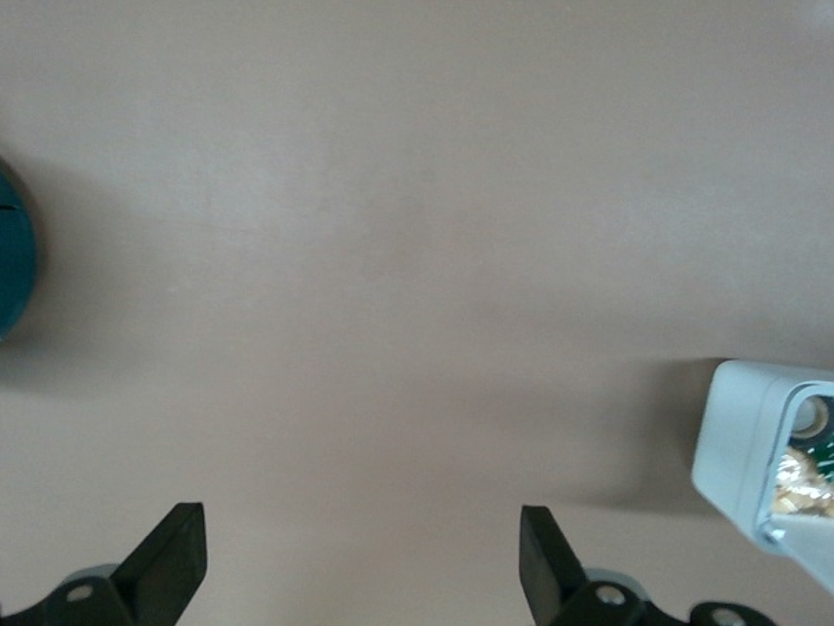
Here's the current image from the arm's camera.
Query: How far are the gripper fingertips from the bin near (758, 453)? (Unit: inches)
Result: 16.7 inches
